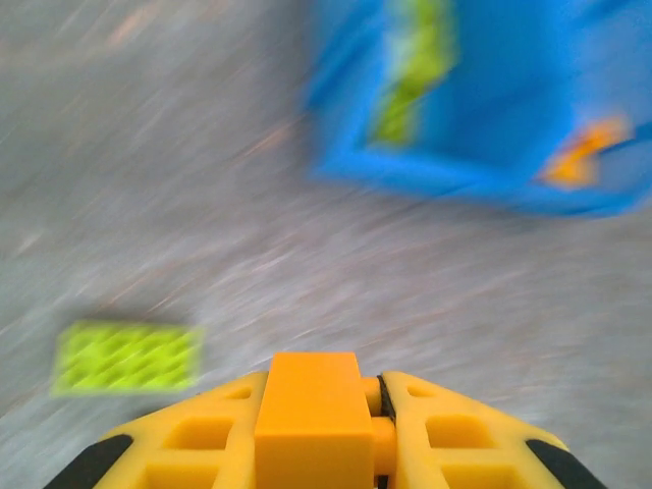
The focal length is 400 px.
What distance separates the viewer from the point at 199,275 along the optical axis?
0.814ft

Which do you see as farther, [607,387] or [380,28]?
[607,387]

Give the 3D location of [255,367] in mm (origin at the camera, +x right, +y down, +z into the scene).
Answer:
(-42, 77, 254)

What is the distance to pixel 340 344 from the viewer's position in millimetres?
283

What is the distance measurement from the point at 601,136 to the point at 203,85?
35.4cm

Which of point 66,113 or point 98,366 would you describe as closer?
point 98,366

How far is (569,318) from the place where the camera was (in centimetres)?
39.4

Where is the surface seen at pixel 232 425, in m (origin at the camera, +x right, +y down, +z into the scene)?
(-0.015, 0.031, 0.068)

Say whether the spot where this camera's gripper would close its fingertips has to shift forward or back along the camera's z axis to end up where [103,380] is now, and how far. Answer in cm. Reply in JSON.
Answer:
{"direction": "forward", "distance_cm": 10.7}

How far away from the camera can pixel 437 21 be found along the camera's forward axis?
0.36 m

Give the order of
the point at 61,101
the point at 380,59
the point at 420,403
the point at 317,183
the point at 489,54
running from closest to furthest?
the point at 420,403 → the point at 380,59 → the point at 61,101 → the point at 317,183 → the point at 489,54

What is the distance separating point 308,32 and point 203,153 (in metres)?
0.14

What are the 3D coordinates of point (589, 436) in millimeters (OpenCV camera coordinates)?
(258, 183, 381)

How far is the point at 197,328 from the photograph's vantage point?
0.24 meters

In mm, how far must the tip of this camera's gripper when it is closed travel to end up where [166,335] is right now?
150

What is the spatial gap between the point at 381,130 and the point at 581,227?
26.9 centimetres

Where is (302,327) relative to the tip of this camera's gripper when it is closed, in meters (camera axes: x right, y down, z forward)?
(-0.014, 0.021, 0.179)

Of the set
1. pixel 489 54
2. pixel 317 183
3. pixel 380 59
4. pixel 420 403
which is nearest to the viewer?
pixel 420 403

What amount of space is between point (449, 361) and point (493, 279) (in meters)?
0.09

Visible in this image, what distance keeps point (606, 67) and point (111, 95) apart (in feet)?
1.42

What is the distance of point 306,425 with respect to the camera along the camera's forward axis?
0.224ft

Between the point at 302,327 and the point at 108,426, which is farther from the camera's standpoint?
the point at 302,327

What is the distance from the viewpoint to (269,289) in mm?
266

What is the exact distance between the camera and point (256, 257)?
266mm

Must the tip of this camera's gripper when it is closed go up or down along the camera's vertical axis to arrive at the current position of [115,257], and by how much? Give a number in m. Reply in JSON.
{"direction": "up", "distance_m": 0.028}

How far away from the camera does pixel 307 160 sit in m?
0.29
